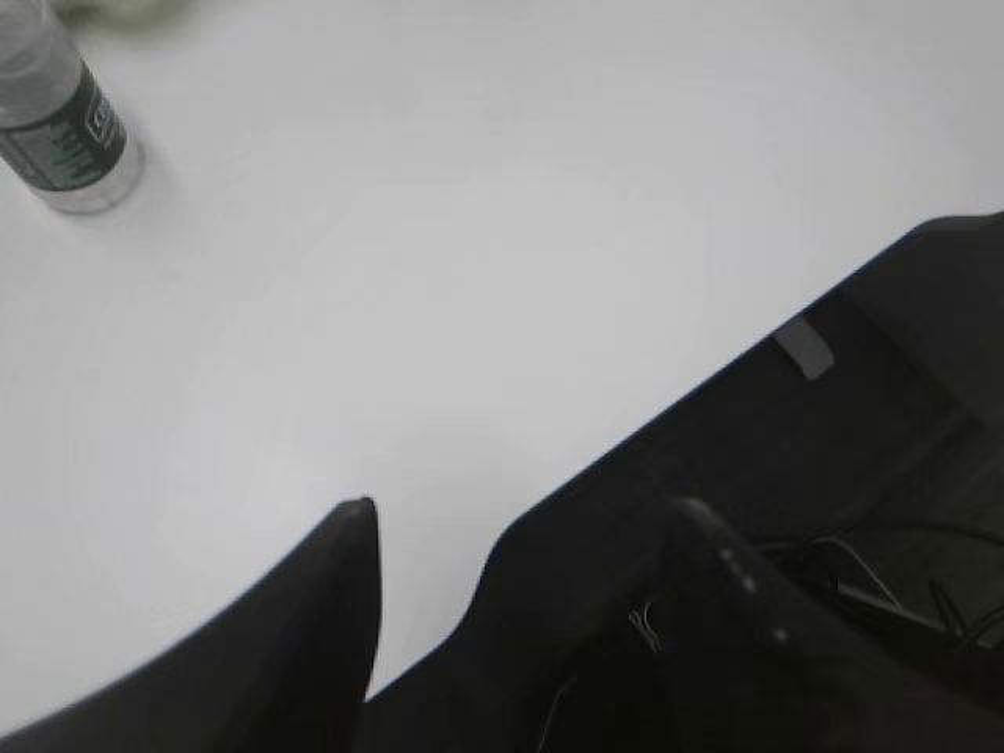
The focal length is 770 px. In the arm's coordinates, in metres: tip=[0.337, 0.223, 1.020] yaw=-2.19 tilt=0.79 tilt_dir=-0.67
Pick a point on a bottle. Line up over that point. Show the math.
Bottle: at (68, 145)
Spot straight below the gripper: (480, 645)
Error right in the picture ≈ -0.204 m
Error up in the picture ≈ 0.221 m
Picture right, in the arm's axes = (cos(yaw), sin(yaw)) = (cos(-2.19), sin(-2.19)) = (-0.580, -0.814)
Picture up, in the arm's axes = (-sin(yaw), cos(yaw)) = (0.814, -0.580)
Move = error right × picture right + error up × picture up = -0.204 × (-0.580, -0.814) + 0.221 × (0.814, -0.580) = (0.298, 0.038) m
New position = tip + move = (0.337, 0.223) + (0.298, 0.038) = (0.635, 0.261) m
Length of the move = √(0.298² + 0.038²) = 0.300 m
Lined up to begin with (within 0.02 m)? 0.300 ≥ 0.02, so no
